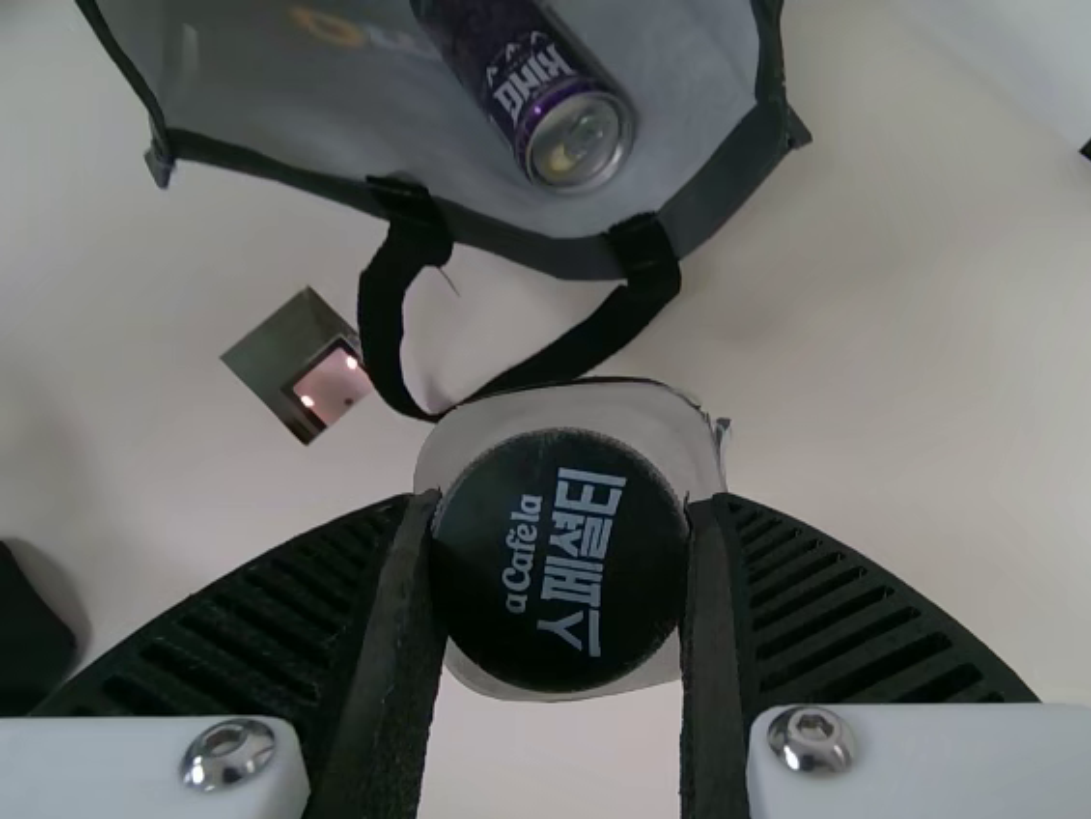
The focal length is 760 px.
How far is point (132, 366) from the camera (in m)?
0.397
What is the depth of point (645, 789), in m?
0.355
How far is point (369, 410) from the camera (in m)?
0.396
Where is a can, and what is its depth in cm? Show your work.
Pixel: (568, 126)
Endpoints: (483, 109), (572, 47)
Span in pixels = sqrt((572 - 483)**2 + (109 - 47)**2) = 108 px
Actual span ~ 5.0 cm
Depth = focal length * actual span / span in pixels = 760 * 5.0 / 108 = 35.2 cm
